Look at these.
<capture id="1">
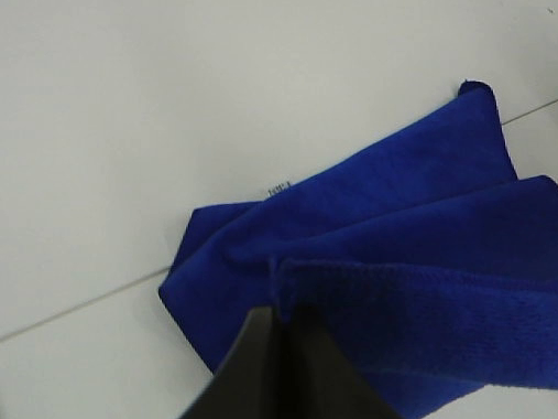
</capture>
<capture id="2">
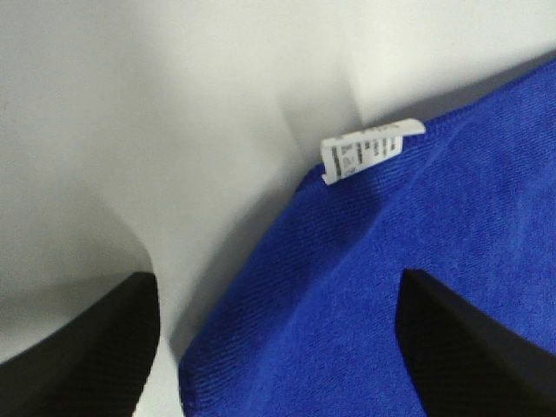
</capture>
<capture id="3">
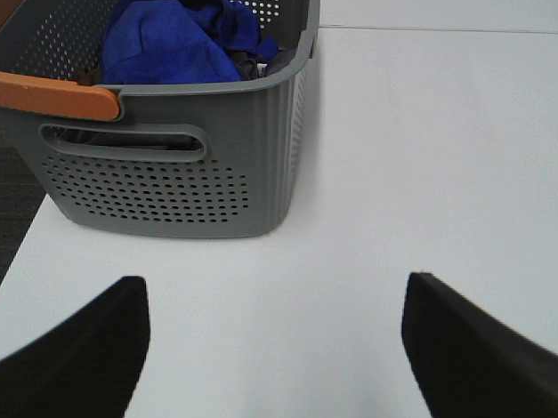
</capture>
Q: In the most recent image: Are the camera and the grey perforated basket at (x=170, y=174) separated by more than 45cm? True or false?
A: False.
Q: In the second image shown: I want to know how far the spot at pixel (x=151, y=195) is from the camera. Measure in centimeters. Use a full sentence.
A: From where the picture was taken, the spot at pixel (x=151, y=195) is about 12.0cm away.
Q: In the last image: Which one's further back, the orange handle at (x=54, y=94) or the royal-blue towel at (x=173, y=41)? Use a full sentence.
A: Depth comparison of the orange handle at (x=54, y=94) and the royal-blue towel at (x=173, y=41): the farther is the royal-blue towel.
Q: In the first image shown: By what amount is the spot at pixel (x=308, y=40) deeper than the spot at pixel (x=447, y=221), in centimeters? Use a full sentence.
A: Taking the spot at pixel (x=447, y=221) as the reference, the spot at pixel (x=308, y=40) is farther away by 8.7cm.
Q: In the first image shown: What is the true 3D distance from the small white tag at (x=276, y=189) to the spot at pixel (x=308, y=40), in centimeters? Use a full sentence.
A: The straight-line distance between the small white tag at (x=276, y=189) and the spot at pixel (x=308, y=40) is 17.1cm.
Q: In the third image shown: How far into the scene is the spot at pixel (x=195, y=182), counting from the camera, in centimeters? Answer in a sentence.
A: The camera's distance to the spot at pixel (x=195, y=182) comes out to 35.2cm.
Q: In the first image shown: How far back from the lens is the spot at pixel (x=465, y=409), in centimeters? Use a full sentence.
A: Seen from the camera, the spot at pixel (x=465, y=409) lies at a depth of 41.2cm.
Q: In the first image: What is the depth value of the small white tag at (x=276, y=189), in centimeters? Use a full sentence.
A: The small white tag at (x=276, y=189) appears at a camera distance of 48.4cm.
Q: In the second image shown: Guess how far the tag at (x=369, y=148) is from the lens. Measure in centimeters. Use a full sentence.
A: The range from the camera to the tag at (x=369, y=148) is 12.2cm.
